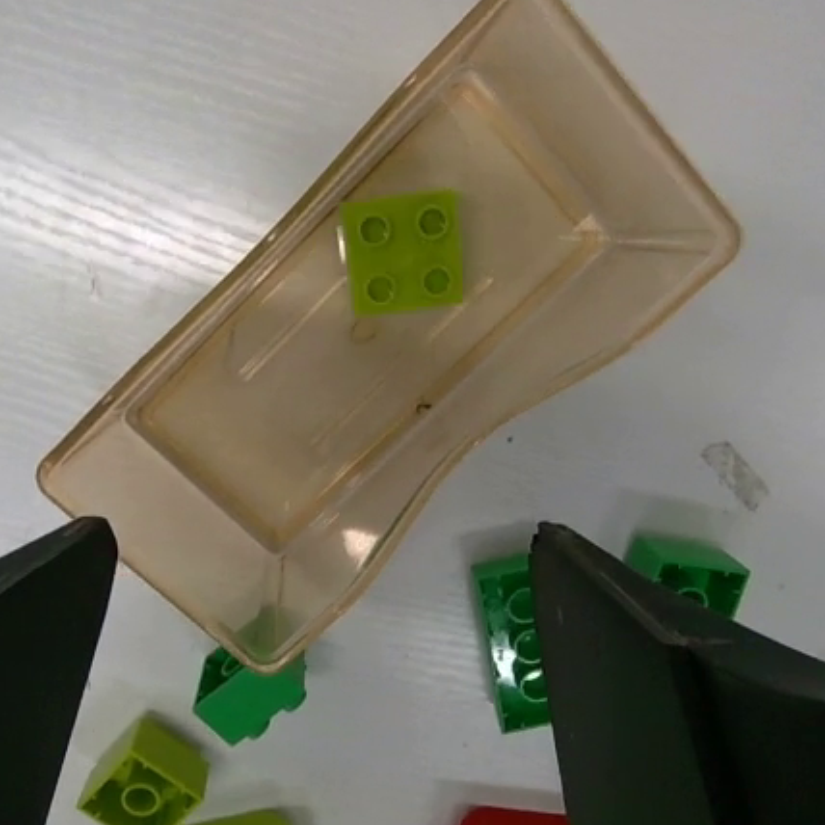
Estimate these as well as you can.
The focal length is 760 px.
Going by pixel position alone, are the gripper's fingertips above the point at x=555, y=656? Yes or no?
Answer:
Yes.
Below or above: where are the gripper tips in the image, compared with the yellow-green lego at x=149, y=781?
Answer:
The gripper tips appear above the yellow-green lego at x=149, y=781 in the image.
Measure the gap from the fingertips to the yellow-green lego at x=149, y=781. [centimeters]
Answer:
approx 15.5 cm
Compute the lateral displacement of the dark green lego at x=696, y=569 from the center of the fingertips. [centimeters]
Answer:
It's 12.1 cm to the right.
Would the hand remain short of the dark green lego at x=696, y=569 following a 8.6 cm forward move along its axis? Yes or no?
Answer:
no
